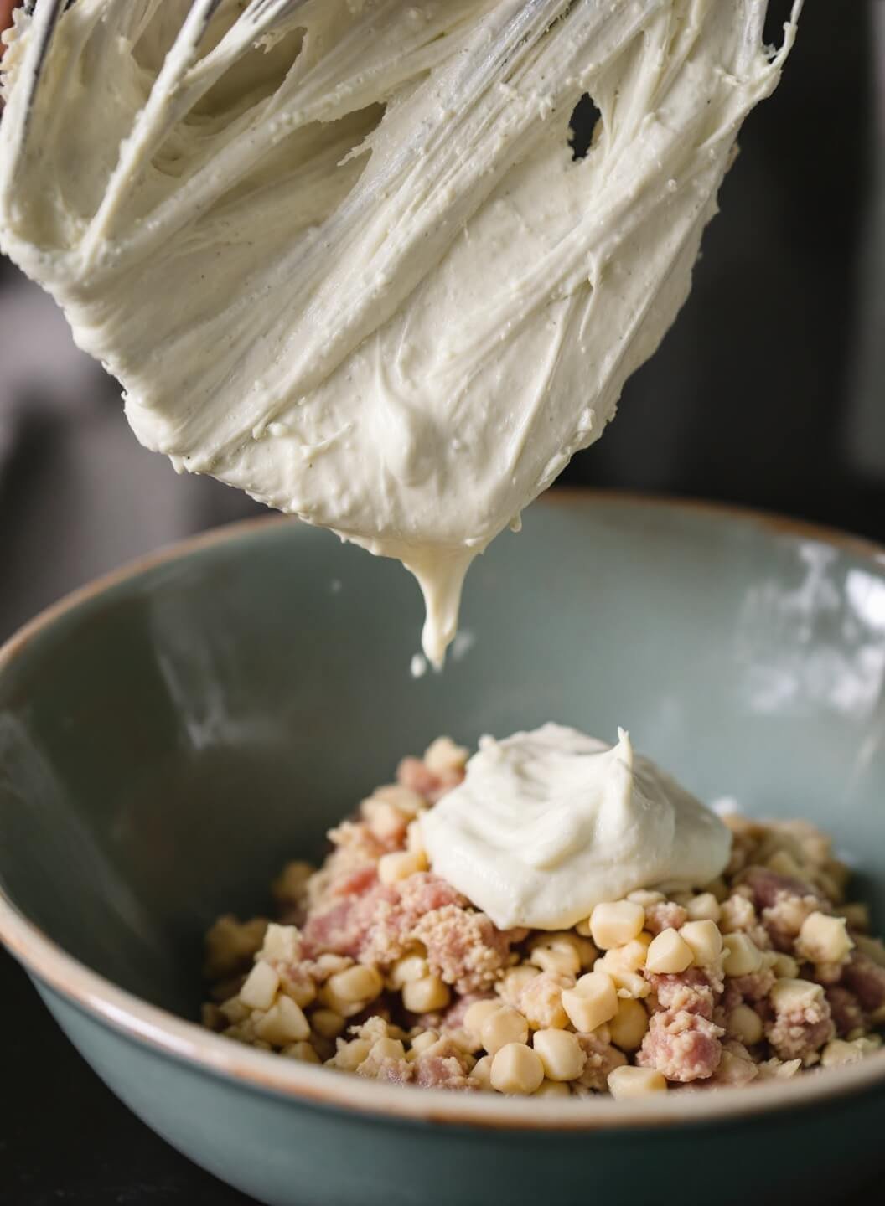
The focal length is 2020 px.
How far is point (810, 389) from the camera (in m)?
0.54
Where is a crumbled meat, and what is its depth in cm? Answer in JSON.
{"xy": [463, 947], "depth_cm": 40.4}
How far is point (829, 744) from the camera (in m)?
0.48
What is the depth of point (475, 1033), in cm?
39.7
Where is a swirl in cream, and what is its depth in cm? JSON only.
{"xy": [566, 827], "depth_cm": 40.6}
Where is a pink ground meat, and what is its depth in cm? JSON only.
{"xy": [681, 1046], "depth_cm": 37.7}
